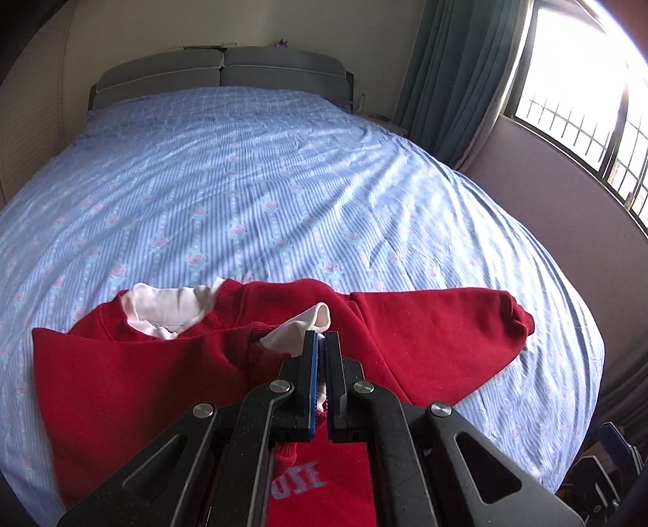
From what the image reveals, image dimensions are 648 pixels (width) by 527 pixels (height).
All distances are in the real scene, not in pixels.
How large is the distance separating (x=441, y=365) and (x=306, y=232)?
232 millimetres

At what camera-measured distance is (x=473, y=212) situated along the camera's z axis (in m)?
0.527

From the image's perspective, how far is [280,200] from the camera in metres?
0.365

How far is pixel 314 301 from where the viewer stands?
227 millimetres

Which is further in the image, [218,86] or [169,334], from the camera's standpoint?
[218,86]

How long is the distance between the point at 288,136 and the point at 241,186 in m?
0.355

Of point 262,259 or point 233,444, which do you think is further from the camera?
point 262,259

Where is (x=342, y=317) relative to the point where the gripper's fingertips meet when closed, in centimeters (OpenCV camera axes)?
(2.0, 0.3, 9.2)

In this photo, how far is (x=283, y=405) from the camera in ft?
0.229

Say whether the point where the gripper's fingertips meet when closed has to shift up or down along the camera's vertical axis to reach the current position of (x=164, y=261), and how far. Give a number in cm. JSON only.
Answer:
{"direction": "up", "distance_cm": 5.1}

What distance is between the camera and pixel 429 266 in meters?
0.343

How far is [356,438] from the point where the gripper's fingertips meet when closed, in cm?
7.0

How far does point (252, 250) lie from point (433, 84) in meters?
2.052

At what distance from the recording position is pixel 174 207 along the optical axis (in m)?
0.311

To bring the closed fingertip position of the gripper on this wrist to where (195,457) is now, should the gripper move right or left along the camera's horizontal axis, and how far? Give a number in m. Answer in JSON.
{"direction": "left", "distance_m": 0.031}

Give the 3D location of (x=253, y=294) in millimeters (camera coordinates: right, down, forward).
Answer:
(-60, 17, 217)

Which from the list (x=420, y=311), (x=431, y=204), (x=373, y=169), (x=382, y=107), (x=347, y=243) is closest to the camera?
(x=420, y=311)

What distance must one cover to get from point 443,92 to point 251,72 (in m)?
1.396

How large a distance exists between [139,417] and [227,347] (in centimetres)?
9.8

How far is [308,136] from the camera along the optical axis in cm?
68.5

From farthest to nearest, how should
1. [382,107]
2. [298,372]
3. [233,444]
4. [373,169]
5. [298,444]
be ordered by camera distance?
[382,107] > [373,169] > [298,444] > [298,372] > [233,444]

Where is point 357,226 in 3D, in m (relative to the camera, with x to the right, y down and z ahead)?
(0.055, -0.072, 0.363)

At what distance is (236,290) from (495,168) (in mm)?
1733

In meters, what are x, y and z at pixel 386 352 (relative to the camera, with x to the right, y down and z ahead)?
(0.063, 0.074, 0.224)

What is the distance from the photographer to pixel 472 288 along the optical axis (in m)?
0.313

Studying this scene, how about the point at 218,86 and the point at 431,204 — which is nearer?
the point at 431,204

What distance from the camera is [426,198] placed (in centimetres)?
51.1
